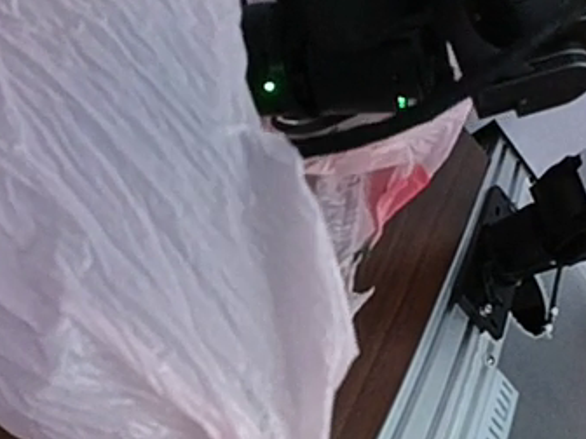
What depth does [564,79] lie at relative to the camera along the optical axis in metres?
0.22

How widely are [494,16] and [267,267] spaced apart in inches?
6.89

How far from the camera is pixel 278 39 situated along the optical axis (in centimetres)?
24.4

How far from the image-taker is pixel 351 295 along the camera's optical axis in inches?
17.07

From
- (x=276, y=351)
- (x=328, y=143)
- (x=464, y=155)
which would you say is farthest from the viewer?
(x=464, y=155)

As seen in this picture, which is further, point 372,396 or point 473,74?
point 372,396

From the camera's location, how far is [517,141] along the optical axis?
74.2 cm

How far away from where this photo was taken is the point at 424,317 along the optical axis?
0.47 meters

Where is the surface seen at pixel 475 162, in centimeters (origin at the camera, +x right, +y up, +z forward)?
(21.2, 6.5, 65.8)

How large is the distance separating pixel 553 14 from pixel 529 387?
1.389 ft

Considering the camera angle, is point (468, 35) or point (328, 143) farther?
point (328, 143)

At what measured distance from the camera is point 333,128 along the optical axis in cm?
26.2

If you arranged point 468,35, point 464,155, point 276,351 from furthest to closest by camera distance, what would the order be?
point 464,155 > point 468,35 > point 276,351

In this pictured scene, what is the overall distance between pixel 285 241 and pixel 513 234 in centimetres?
49.2

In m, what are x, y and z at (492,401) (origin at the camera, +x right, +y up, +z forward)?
(0.175, -0.162, 0.482)

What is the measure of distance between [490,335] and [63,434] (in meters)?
0.50

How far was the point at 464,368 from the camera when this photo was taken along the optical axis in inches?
18.84

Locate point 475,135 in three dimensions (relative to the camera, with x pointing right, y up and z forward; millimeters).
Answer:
(237, 109, 735)

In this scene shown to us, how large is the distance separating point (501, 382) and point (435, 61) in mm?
370

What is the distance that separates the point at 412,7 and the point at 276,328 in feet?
0.51

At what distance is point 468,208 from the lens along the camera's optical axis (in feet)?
1.97

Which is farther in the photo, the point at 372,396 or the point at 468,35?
the point at 372,396

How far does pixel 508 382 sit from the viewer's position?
1.671 ft
